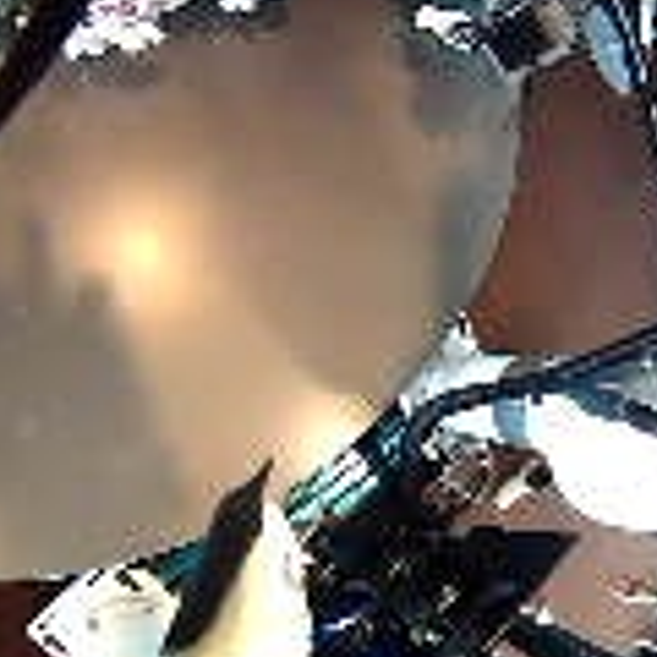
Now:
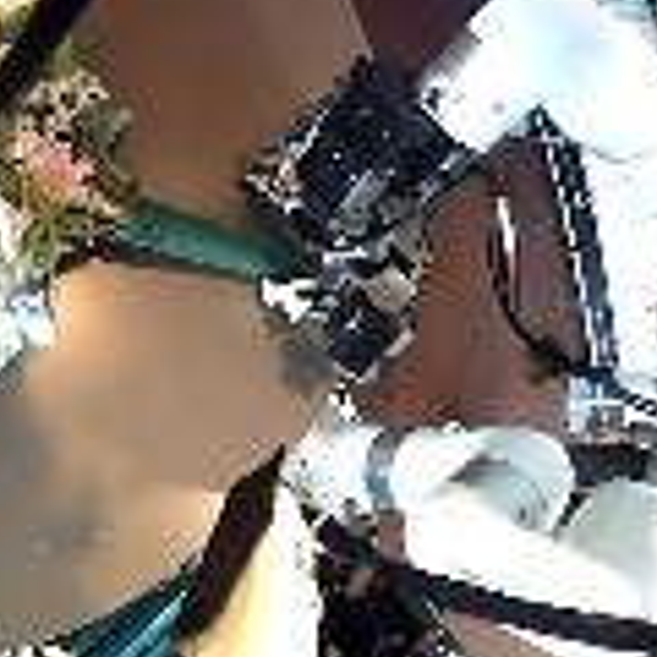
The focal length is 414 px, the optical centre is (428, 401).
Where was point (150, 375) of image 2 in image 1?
[275, 276]
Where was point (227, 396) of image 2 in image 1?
[355, 307]
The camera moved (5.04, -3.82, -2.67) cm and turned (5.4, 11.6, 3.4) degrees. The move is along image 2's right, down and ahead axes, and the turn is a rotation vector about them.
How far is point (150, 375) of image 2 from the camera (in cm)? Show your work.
Same point in image 1: (275, 276)
Lens distortion: too large to triangulate
Depth ≈ 30.6 cm
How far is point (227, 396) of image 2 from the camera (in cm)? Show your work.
Same point in image 1: (355, 307)
Lens distortion: too large to triangulate
Depth ≈ 36.2 cm
